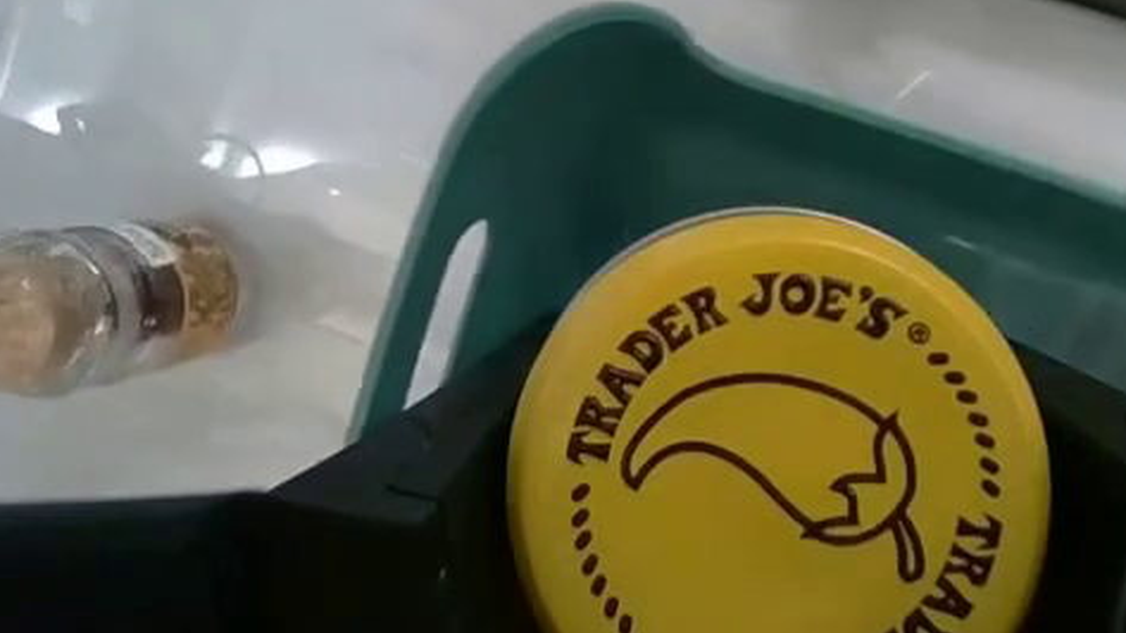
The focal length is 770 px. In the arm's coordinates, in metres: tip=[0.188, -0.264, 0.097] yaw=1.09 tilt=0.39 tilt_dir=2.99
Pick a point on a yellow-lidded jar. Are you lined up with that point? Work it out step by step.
Yellow-lidded jar: pixel (774, 434)
Where the gripper would land: (751, 339)
Error right in the image ≈ 0.003 m
Error up in the image ≈ -0.002 m
Image right, in the arm's axes = (cos(yaw), sin(yaw)) = (cos(1.09), sin(1.09)) = (0.462, 0.887)
Image up, in the arm's axes = (-sin(yaw), cos(yaw)) = (-0.887, 0.462)
Move = error right · image right + error up · image up = 0.003 · (0.462, 0.887) + (-0.002) · (-0.887, 0.462) = (0.003, 0.002) m
Target = tip + move = (0.188, -0.264) + (0.003, 0.002) = (0.191, -0.262) m
Distance to move = √(0.003² + 0.002²) = 0.004 m
Lined up (within 0.02 m)? 0.004 < 0.02, so yes
